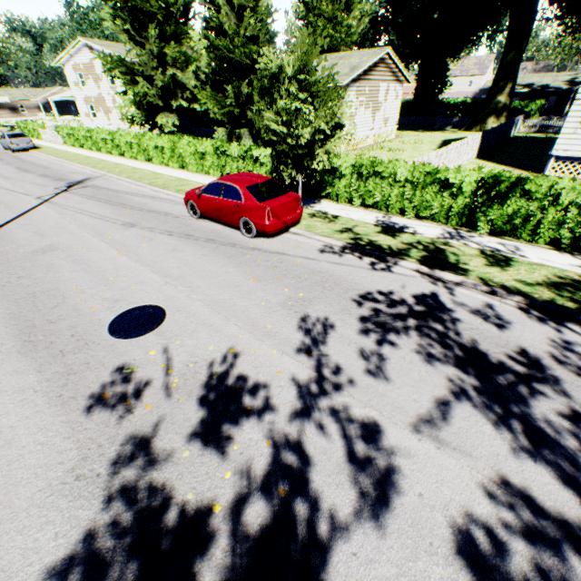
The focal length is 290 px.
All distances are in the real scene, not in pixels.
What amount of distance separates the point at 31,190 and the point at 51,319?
14081 millimetres

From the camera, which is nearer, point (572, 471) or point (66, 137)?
point (572, 471)

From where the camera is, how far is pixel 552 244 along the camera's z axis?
862 centimetres

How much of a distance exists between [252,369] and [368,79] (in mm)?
25938

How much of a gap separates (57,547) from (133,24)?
35.2 meters

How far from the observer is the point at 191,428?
4.09 m

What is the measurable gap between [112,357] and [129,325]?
34.7 inches

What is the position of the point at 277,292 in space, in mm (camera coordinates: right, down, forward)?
(-312, 54, 6879)

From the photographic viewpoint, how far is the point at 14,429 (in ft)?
13.7

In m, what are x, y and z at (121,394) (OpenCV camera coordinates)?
(-2.69, 1.65, 4.61)

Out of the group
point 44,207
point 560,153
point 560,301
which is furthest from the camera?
point 560,153

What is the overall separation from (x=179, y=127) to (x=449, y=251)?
31.7 metres

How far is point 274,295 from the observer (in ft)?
22.3

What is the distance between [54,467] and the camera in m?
3.72

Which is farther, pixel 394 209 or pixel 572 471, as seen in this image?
pixel 394 209

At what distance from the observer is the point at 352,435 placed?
3945 mm

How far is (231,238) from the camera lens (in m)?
9.61

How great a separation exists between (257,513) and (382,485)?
1.48m

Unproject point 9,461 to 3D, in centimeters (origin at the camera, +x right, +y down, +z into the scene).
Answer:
(-367, 224, 380)

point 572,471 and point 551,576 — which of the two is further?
point 572,471

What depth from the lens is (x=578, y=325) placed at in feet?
18.7

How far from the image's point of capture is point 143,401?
177 inches

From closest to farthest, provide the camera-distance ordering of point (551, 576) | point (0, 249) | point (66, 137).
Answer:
point (551, 576) → point (0, 249) → point (66, 137)
